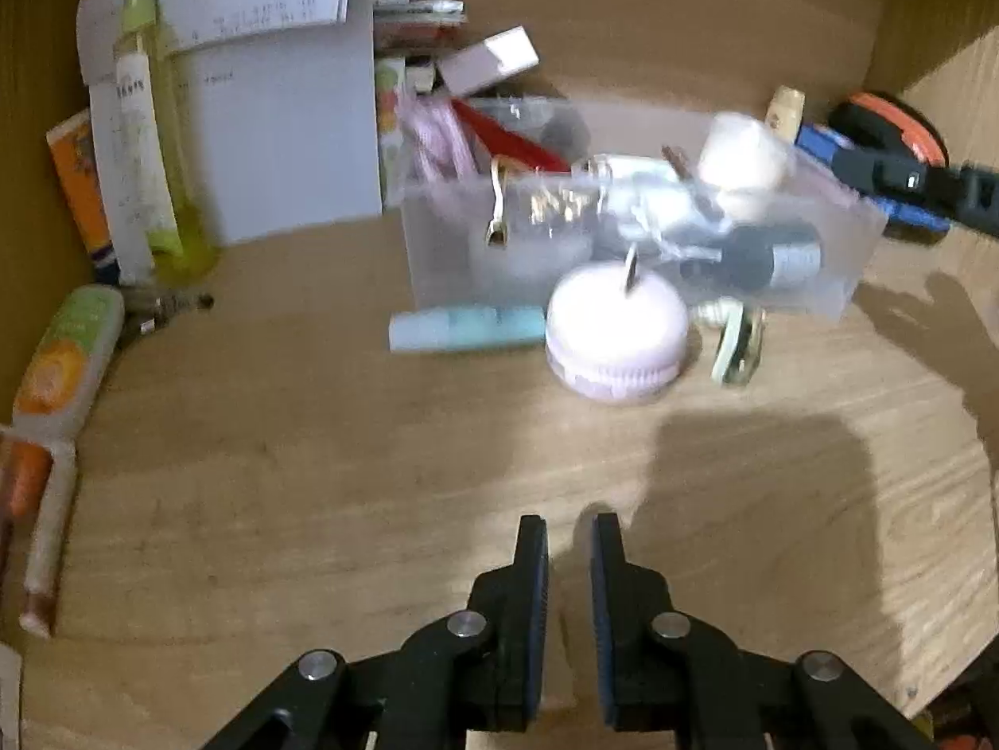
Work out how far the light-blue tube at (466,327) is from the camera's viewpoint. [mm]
Its depth is about 210mm.
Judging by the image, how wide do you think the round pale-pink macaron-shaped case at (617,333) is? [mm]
I'd put it at 61mm.
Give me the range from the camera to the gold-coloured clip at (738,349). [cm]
21cm.
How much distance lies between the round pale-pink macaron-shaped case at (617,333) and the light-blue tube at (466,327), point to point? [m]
~0.07m
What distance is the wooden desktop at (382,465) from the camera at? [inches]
It's about 7in away.
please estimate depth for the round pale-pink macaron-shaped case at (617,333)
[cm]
Depth: 18cm.
